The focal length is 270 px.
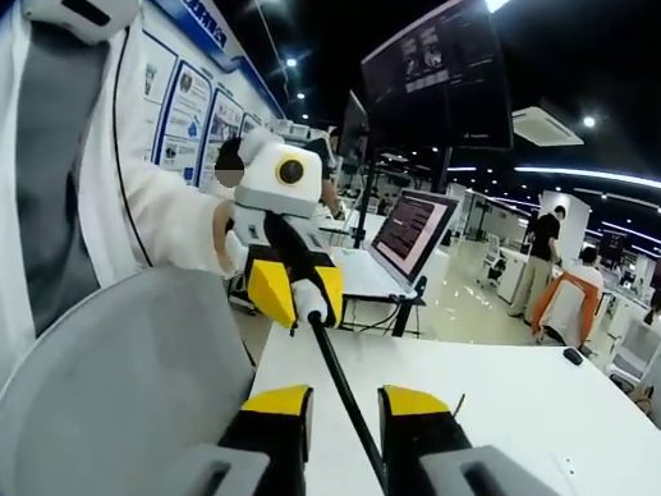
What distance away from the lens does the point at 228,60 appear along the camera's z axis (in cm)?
211.6

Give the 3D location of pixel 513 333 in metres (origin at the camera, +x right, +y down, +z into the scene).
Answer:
(2.066, 0.938, 2.426)

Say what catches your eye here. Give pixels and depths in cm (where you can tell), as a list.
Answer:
- cable [333,373]
- gland [308,304]: 15.2 cm

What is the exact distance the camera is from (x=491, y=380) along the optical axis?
0.52 meters

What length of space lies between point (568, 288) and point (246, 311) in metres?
2.99

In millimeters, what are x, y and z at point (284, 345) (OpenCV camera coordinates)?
(-104, 214, 560)

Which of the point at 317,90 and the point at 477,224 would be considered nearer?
the point at 317,90

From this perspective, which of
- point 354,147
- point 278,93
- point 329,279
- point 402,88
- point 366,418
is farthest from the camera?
point 278,93

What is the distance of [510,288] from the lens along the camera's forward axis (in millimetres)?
3268

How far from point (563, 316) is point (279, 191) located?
2.87m

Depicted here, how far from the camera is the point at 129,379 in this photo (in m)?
0.20

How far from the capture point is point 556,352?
67.8cm

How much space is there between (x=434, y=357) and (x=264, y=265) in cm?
59.0

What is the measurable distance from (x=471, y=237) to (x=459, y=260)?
0.56 metres

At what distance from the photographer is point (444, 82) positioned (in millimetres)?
478

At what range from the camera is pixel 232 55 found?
7.400 ft

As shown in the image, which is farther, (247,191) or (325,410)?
(325,410)

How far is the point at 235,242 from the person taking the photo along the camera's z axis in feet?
0.64
